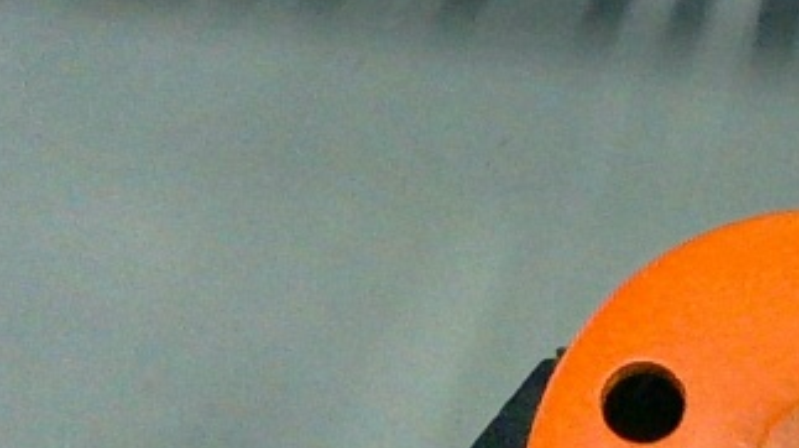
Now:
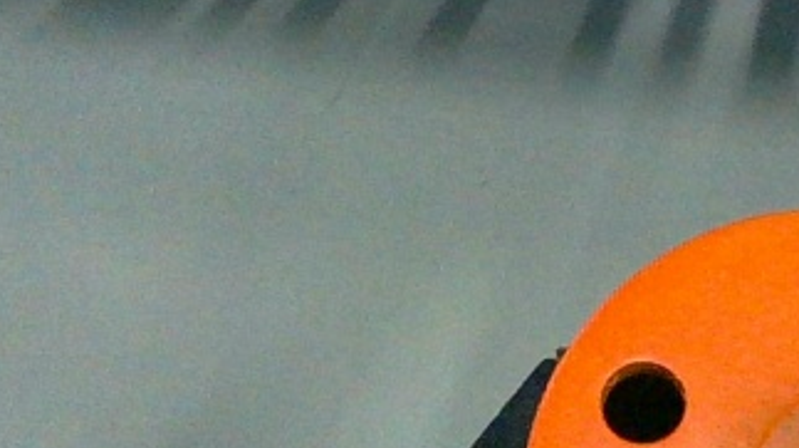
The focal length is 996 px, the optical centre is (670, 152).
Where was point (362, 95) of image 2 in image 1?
[383, 63]
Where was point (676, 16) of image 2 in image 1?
out of view
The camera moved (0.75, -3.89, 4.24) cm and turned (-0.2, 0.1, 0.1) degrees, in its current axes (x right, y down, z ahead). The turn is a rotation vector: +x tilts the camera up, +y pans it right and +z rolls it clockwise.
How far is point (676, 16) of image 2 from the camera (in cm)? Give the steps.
Match in image 1: out of view, so can't triangulate
Depth ≈ 110.2 cm
